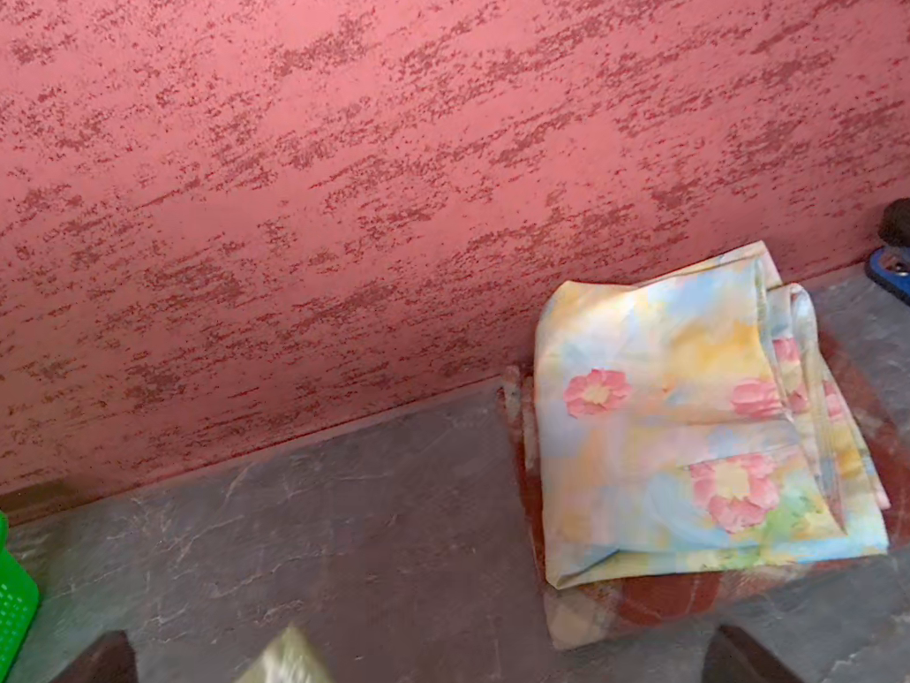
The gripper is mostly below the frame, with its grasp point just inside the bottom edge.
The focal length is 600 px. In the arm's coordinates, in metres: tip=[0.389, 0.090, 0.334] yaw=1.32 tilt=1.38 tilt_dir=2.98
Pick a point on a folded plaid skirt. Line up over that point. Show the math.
Folded plaid skirt: pixel (630, 614)
Where the gripper would land: below the image
Gap right in the image: about 0.015 m
Gap up in the image: about 0.138 m
Image right, in the arm's axes = (cos(yaw), sin(yaw)) = (cos(1.32), sin(1.32)) = (0.248, 0.969)
Image up, in the arm's axes = (-sin(yaw), cos(yaw)) = (-0.969, 0.248)
Move = gap right * image right + gap up * image up = 0.015 * (0.248, 0.969) + 0.138 * (-0.969, 0.248) = (-0.130, 0.049) m
Goal = tip + move = (0.389, 0.090) + (-0.130, 0.049) = (0.259, 0.139) m
Distance to move = sqrt((-0.130)^2 + 0.049^2) = 0.139 m
Lined up already (within 0.02 m)? 0.139 >= 0.02, so no
